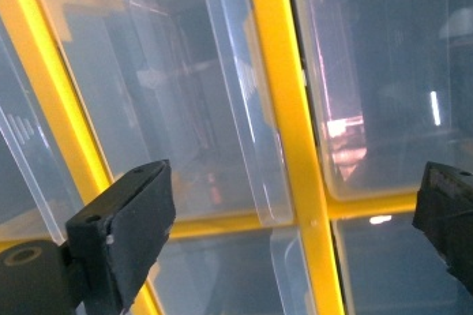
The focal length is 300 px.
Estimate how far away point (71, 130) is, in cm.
12.4
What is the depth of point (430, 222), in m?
0.087
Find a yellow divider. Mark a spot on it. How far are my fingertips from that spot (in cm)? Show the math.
Where the fingertips would meet: pixel (287, 177), depth ≈ 11.2 cm
Yellow divider: pixel (273, 14), depth ≈ 9.8 cm
Ahead = object depth - fingertip depth = 9.8 - 11.2 = -1.4 cm
Right of the fingertips ≈ -0.6 cm
Down from the fingertips ≈ -5.5 cm
Straight-line distance = √(ahead² + right² + down²) = √((-1.4)² + (-0.6)² + (-5.5)²) = 5.7 cm
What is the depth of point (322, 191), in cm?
11.7
